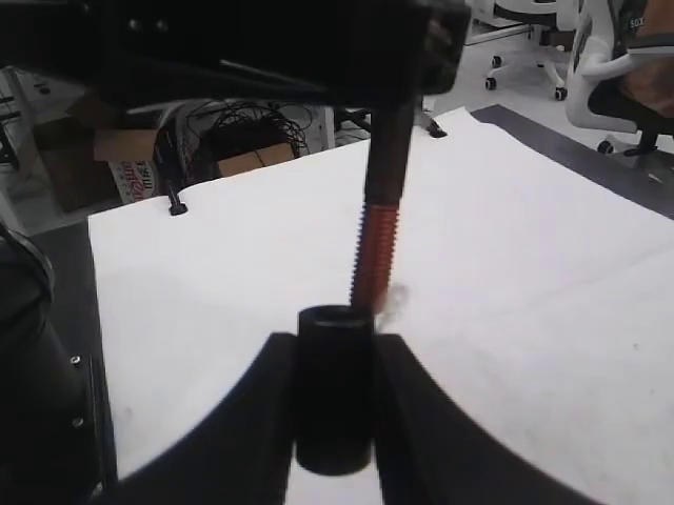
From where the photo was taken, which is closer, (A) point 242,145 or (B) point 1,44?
(B) point 1,44

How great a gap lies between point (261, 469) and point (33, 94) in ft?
11.614

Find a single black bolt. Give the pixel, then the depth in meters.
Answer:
(175, 201), 0.707 meters

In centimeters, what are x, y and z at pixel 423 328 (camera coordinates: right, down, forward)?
(8.0, 9.3, 48.3)

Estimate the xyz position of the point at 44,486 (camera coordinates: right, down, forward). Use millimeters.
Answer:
(-214, 187, 377)

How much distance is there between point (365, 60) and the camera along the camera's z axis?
4.42 inches

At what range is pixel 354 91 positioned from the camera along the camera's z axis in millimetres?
115

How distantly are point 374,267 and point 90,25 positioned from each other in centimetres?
9.0

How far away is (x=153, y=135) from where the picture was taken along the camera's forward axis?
1.897 m

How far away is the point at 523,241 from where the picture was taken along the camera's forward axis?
57.9 cm

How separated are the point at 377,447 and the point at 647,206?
626 millimetres

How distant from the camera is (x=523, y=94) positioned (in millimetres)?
2815

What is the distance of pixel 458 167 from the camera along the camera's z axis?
730 millimetres

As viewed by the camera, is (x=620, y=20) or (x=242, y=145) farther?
(x=242, y=145)

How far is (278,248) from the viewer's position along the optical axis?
60.4cm

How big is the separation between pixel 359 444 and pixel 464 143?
728mm

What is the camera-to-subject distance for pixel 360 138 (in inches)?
102.08

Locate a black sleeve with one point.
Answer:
[334, 384]

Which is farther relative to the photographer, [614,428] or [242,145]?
[242,145]
